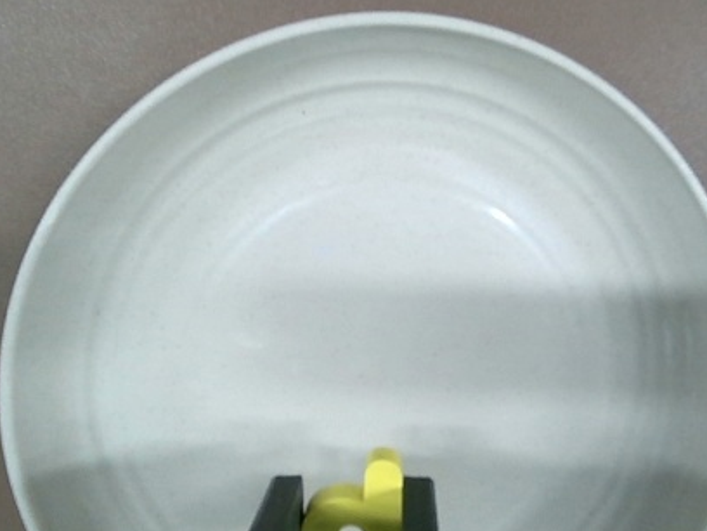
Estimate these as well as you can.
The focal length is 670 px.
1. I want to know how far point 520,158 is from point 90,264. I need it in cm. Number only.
11.7
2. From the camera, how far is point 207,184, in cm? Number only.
18.1
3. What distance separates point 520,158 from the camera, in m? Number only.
0.183
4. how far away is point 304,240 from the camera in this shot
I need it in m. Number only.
0.188
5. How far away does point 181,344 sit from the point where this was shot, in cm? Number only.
18.9
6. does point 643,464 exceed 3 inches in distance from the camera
yes
